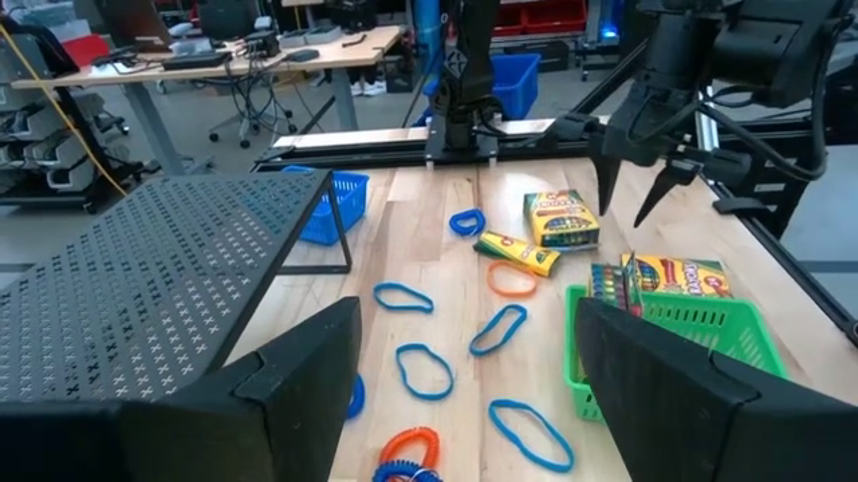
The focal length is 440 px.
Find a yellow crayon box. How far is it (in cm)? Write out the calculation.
Pixel: (565, 225)
Endpoints: (530, 223), (595, 217)
Size in pixels = √((595 - 530)² + (223 - 217)²) = 65 px
Actual size ≈ 8.0 cm
Distance from the camera = focal length × actual size / size in pixels = 440 × 8.0 / 65 = 54.2 cm
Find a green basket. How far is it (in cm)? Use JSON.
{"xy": [719, 322], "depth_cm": 37.7}
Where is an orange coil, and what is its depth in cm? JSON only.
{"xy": [421, 434], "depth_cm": 35.2}
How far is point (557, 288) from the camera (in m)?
0.48
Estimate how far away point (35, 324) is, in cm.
30.2
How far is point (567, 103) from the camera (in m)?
3.09
